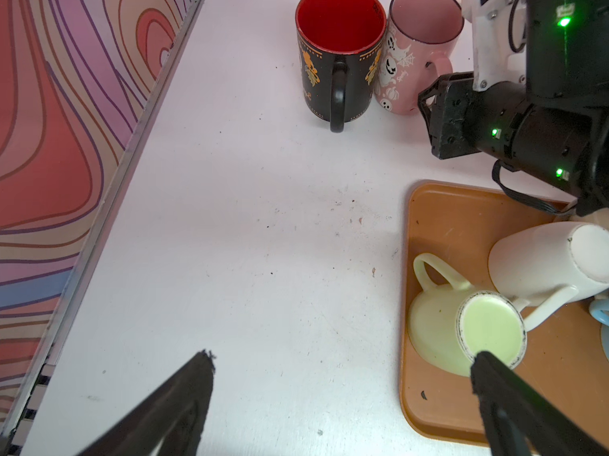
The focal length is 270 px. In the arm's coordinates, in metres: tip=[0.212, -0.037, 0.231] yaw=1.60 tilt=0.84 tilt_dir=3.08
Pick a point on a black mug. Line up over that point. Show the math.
Black mug: pixel (339, 64)
Spot straight below the gripper: (323, 340)
Gap right in the picture ≈ 0.009 m
Gap up in the picture ≈ 0.263 m
Picture right, in the arm's axes = (cos(yaw), sin(yaw)) = (cos(1.60), sin(1.60)) = (-0.029, 1.000)
Picture up, in the arm's axes = (-sin(yaw), cos(yaw)) = (-1.000, -0.029)
Move = gap right · picture right + gap up · picture up = 0.009 · (-0.029, 1.000) + 0.263 · (-1.000, -0.029) = (-0.263, 0.001) m
Goal = tip + move = (0.212, -0.037) + (-0.263, 0.001) = (-0.051, -0.036) m
Length of the move = √((-0.263)² + 0.001²) = 0.263 m
Already lined up (within 0.02 m)? 0.263 ≥ 0.02, so no
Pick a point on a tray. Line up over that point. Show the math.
Tray: pixel (435, 214)
Spot straight below the gripper: (323, 340)
Gap right in the picture ≈ 0.142 m
Gap up in the picture ≈ 0.141 m
Picture right, in the arm's axes = (cos(yaw), sin(yaw)) = (cos(1.60), sin(1.60)) = (-0.029, 1.000)
Picture up, in the arm's axes = (-sin(yaw), cos(yaw)) = (-1.000, -0.029)
Move = gap right · picture right + gap up · picture up = 0.142 · (-0.029, 1.000) + 0.141 · (-1.000, -0.029) = (-0.145, 0.138) m
Goal = tip + move = (0.212, -0.037) + (-0.145, 0.138) = (0.067, 0.101) m
Length of the move = √((-0.145)² + 0.138²) = 0.200 m
Already lined up (within 0.02 m)? 0.200 ≥ 0.02, so no
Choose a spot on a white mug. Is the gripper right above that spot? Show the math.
White mug: pixel (546, 264)
Spot straight below the gripper: (323, 340)
Gap right in the picture ≈ 0.211 m
Gap up in the picture ≈ 0.064 m
Picture right, in the arm's axes = (cos(yaw), sin(yaw)) = (cos(1.60), sin(1.60)) = (-0.029, 1.000)
Picture up, in the arm's axes = (-sin(yaw), cos(yaw)) = (-1.000, -0.029)
Move = gap right · picture right + gap up · picture up = 0.211 · (-0.029, 1.000) + 0.064 · (-1.000, -0.029) = (-0.070, 0.209) m
Goal = tip + move = (0.212, -0.037) + (-0.070, 0.209) = (0.142, 0.172) m
Length of the move = √((-0.070)² + 0.209²) = 0.220 m
Lined up (within 0.02 m)? 0.220 ≥ 0.02, so no
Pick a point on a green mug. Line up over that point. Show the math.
Green mug: pixel (454, 325)
Spot straight below the gripper: (323, 340)
Gap right in the picture ≈ 0.101 m
Gap up in the picture ≈ 0.013 m
Picture right, in the arm's axes = (cos(yaw), sin(yaw)) = (cos(1.60), sin(1.60)) = (-0.029, 1.000)
Picture up, in the arm's axes = (-sin(yaw), cos(yaw)) = (-1.000, -0.029)
Move = gap right · picture right + gap up · picture up = 0.101 · (-0.029, 1.000) + 0.013 · (-1.000, -0.029) = (-0.016, 0.101) m
Goal = tip + move = (0.212, -0.037) + (-0.016, 0.101) = (0.196, 0.064) m
Length of the move = √((-0.016)² + 0.101²) = 0.102 m
Already lined up (within 0.02 m)? 0.102 ≥ 0.02, so no
